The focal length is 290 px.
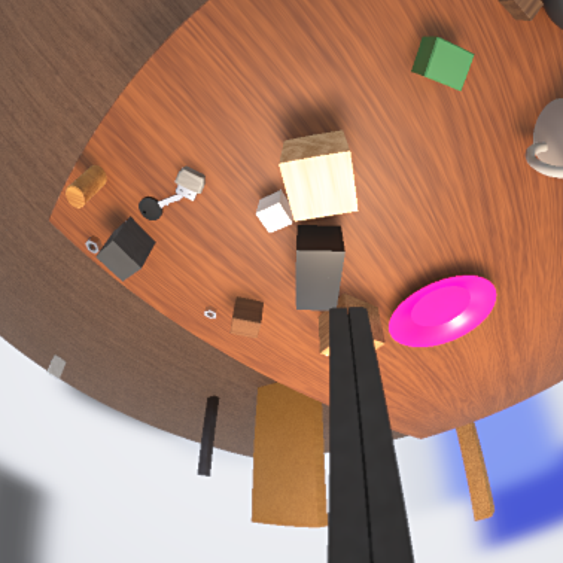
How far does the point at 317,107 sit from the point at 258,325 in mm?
252

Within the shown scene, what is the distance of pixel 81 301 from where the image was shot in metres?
1.66

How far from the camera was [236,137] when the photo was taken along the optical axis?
0.23 metres

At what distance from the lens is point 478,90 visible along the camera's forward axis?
0.543 feet

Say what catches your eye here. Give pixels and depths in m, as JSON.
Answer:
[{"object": "plug", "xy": [189, 182], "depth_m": 0.249}, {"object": "cube", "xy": [319, 176], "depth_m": 0.195}, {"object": "block", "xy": [319, 265], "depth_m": 0.272}, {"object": "key", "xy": [155, 206], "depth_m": 0.277}]

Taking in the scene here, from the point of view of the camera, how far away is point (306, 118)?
0.21 meters

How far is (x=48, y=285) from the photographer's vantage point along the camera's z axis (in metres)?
1.58

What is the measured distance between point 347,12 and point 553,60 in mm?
200

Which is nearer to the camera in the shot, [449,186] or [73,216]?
[449,186]

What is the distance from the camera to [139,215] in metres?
0.29

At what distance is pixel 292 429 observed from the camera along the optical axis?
1.83 metres

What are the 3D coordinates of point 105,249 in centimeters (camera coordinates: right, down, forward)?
(-19.0, -2.9, 27.3)

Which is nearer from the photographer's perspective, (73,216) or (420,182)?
(420,182)

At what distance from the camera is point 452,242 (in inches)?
11.32

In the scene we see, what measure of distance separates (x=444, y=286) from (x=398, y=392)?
37.5cm

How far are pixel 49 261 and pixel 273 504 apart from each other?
6.677ft

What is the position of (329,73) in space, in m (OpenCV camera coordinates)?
(0.032, -0.157, 0.180)

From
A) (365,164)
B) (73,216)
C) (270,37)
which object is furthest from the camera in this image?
(73,216)
